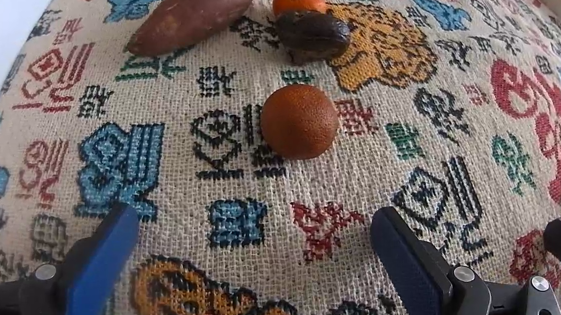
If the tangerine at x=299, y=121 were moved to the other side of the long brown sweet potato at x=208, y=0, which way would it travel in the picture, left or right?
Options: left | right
left
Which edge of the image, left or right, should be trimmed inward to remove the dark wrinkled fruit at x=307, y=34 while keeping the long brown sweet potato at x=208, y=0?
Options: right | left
right
